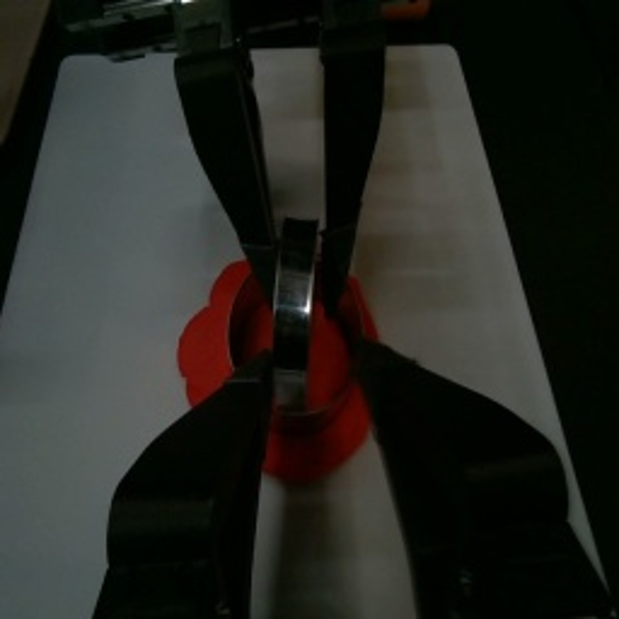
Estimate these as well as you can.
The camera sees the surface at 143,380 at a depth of 16.4 centimetres.
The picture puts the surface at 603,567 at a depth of 15.5 centimetres.
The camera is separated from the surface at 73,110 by 20.3 centimetres.
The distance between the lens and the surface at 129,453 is 15.5 centimetres.
